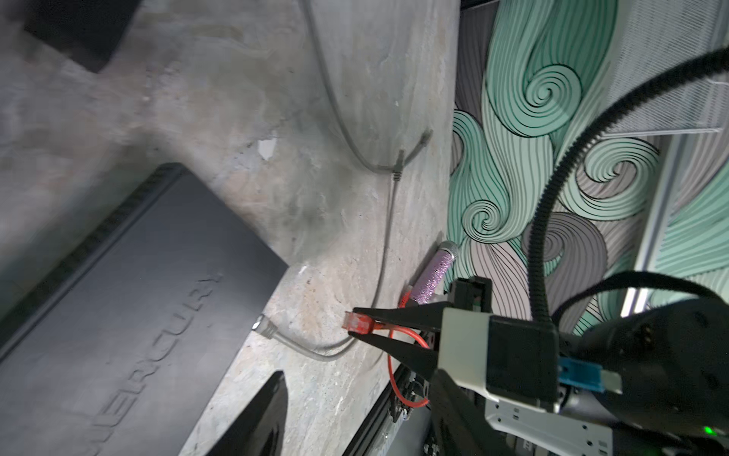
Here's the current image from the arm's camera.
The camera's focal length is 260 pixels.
If a robot told to pick up whichever of the switch @ 118,315 or the red plug @ 357,321 is on the left grabbed the wrong one, which did it grab? Format: JSON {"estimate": "the red plug"}
When passing the red plug @ 357,321 over to the switch @ 118,315, does the object travel rightward in the photo? Format: JSON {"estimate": "no"}
